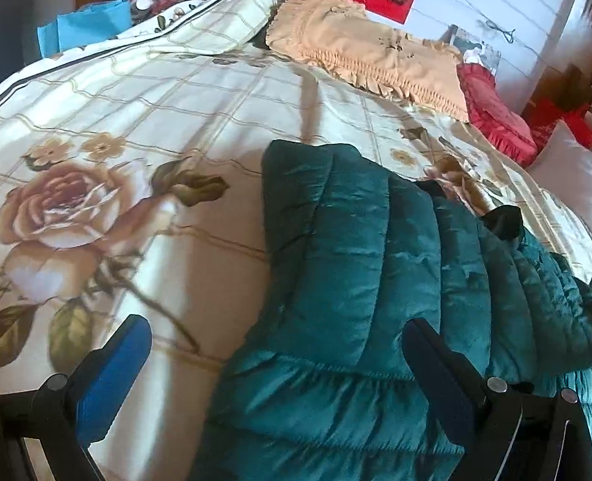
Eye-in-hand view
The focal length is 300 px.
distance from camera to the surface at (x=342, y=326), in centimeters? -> Looks like 17.0cm.
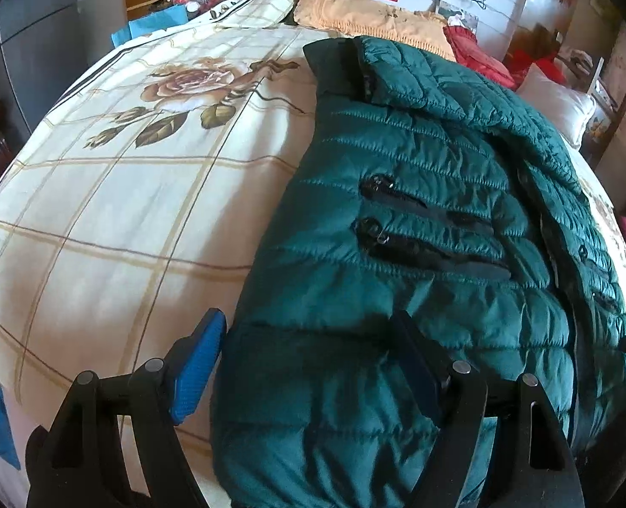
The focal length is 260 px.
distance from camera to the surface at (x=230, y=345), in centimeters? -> Looks like 10.8cm.
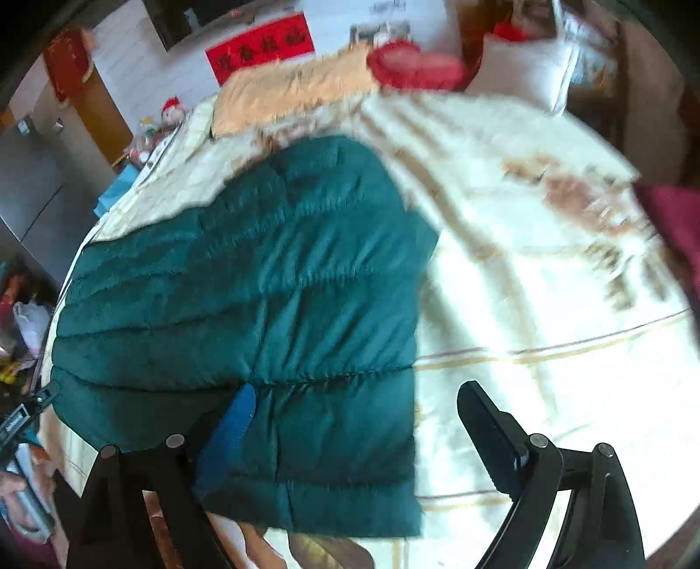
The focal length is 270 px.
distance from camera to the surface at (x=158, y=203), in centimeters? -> Looks like 49.9cm.
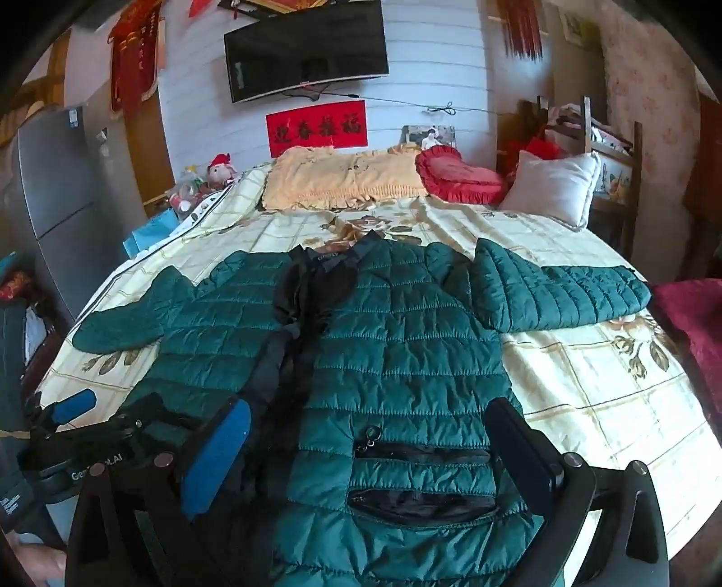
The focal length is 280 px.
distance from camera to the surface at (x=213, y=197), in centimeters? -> Looks like 101.8cm.
